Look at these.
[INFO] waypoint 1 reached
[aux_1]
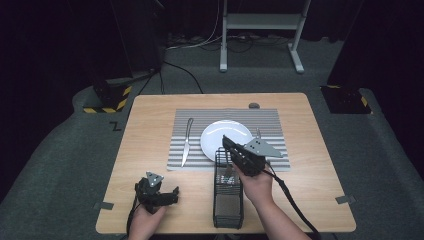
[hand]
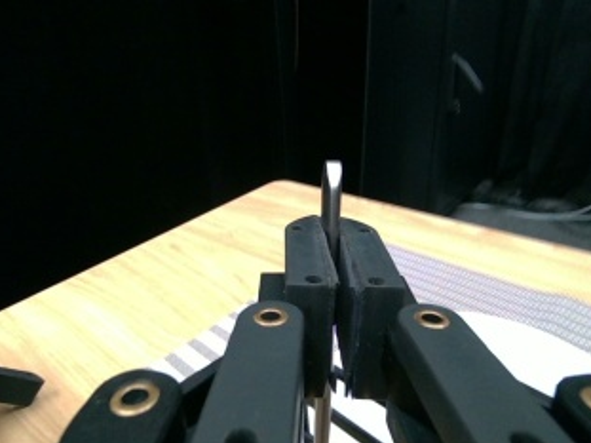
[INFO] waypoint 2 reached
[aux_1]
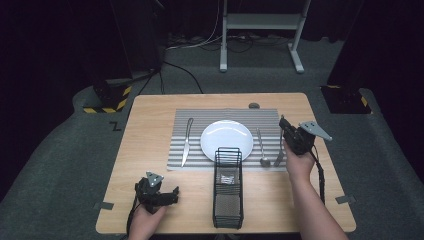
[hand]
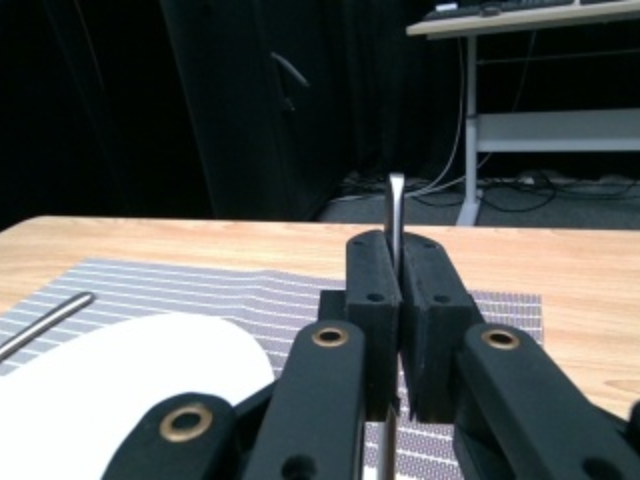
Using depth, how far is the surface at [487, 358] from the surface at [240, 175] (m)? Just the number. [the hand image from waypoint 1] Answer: 1.52
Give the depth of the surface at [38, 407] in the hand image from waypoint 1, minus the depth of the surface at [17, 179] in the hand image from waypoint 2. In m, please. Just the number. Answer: -1.00
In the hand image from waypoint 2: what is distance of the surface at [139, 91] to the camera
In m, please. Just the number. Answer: 1.34
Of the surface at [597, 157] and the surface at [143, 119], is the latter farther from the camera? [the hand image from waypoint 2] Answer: no
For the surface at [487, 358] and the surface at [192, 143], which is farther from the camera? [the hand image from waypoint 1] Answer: surface at [192, 143]
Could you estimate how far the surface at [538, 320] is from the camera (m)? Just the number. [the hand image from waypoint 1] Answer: 0.34
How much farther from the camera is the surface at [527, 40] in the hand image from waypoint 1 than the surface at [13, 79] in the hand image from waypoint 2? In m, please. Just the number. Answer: 0.44
